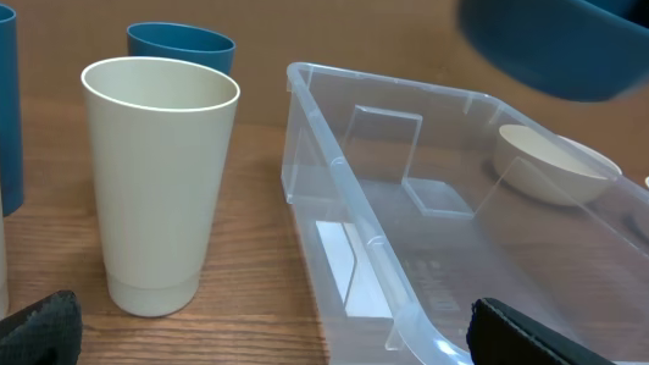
If you tore the picture into two strips with a vertical tear separating the dark blue cup at pixel (543, 5) from the cream tumbler at pixel (175, 84), which strip would the cream tumbler at pixel (175, 84) be on, the right or left strip?
Answer:
Left.
In the camera image, the cream tumbler at pixel (175, 84) is absent from which side of the dark blue cup at pixel (543, 5): right or left?
Answer:
Right.
If the image were flipped top to bottom before planning, on which side, left or right, would the container at pixel (427, 238) appear?
Answer:
Right.
